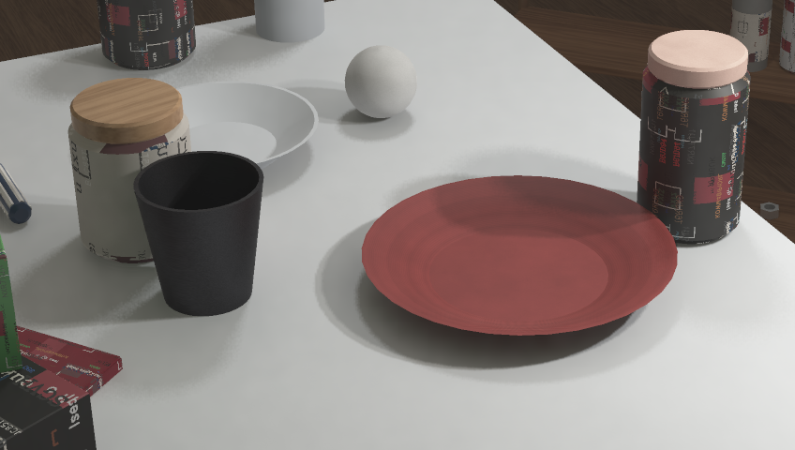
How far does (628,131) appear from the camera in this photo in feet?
4.733

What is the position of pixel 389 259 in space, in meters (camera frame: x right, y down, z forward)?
(-0.005, 0.023, 1.253)

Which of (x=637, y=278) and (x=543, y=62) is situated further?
(x=543, y=62)

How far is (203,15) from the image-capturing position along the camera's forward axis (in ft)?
11.234

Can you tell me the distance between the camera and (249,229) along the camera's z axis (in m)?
1.203

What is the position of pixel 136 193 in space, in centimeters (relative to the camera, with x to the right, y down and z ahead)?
(-16.7, -2.0, 119.4)

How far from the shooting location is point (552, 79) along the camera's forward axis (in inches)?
60.16

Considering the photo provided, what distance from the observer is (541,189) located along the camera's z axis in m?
1.326

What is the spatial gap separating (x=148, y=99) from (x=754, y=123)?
1884 millimetres

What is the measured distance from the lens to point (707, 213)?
4.178 feet

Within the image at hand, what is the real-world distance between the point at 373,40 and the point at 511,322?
1.545ft

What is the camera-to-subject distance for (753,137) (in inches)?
116.19

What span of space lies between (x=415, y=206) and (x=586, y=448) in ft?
0.910

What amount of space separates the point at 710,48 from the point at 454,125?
0.268m

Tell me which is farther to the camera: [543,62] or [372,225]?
[543,62]

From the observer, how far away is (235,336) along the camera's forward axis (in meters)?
1.202

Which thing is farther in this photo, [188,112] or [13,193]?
[188,112]
